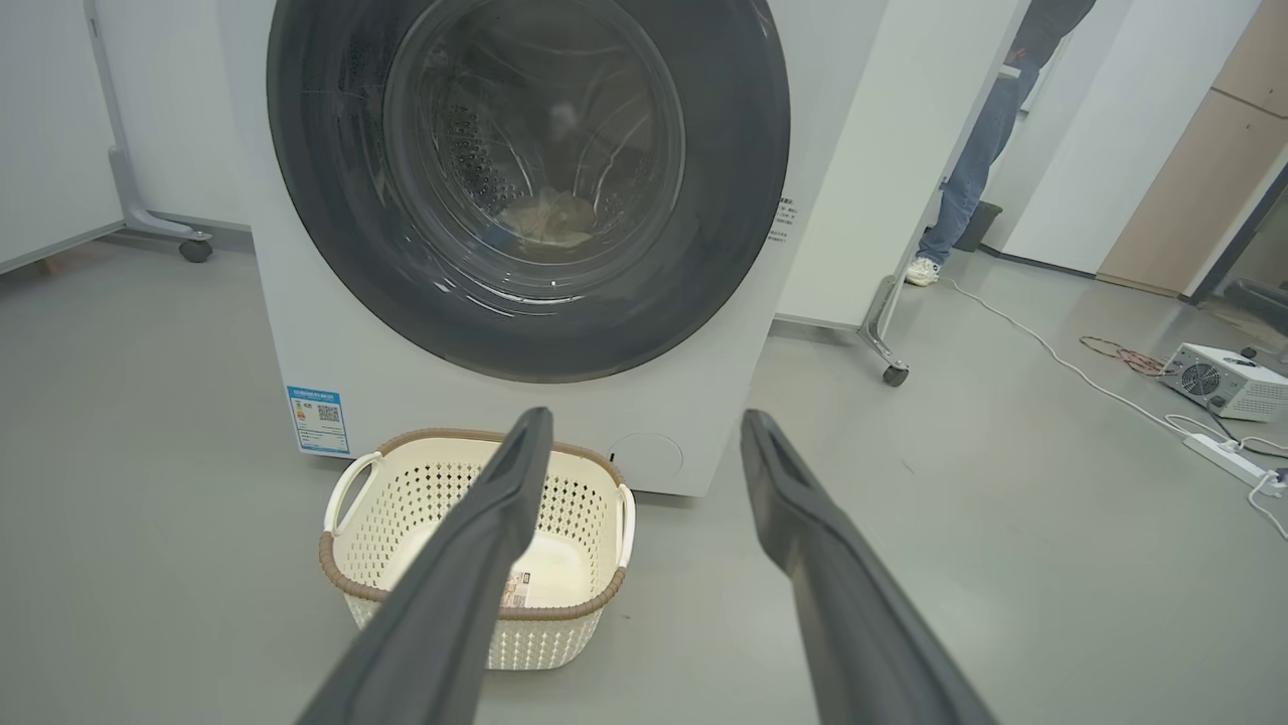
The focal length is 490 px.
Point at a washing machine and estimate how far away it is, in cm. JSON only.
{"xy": [445, 228], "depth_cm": 54.8}
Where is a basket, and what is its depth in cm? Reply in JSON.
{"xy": [570, 570], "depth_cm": 62.8}
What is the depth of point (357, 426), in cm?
65.4
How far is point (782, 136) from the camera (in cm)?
45.2
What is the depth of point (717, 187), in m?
0.49
